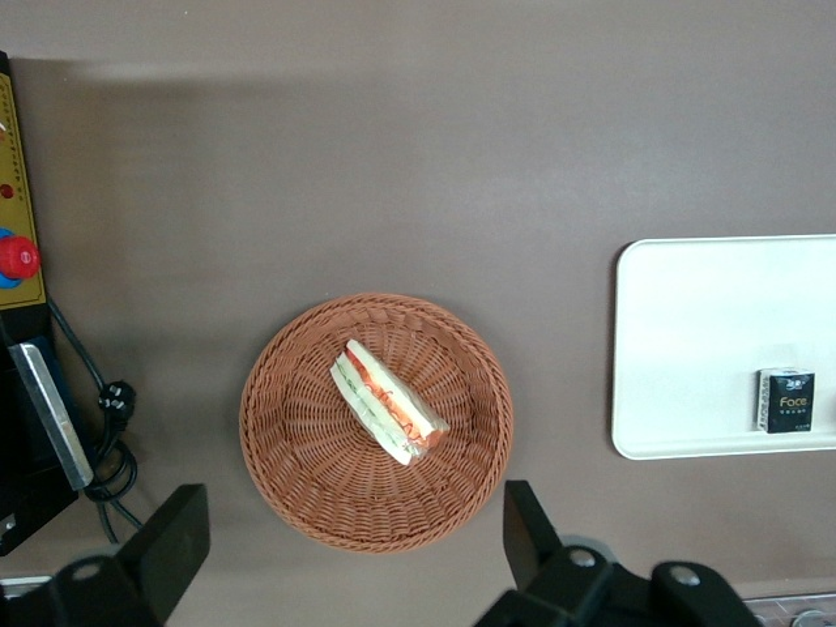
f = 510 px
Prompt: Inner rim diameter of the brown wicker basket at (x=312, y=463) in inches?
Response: 10.8

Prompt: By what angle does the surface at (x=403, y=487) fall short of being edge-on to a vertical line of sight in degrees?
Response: 84

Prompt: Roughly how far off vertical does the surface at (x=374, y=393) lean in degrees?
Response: 48

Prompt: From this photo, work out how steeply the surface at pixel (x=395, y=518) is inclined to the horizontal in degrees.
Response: 51

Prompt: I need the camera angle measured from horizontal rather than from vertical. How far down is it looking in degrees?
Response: 82

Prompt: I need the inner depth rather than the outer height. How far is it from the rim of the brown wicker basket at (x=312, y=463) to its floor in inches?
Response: 1.9

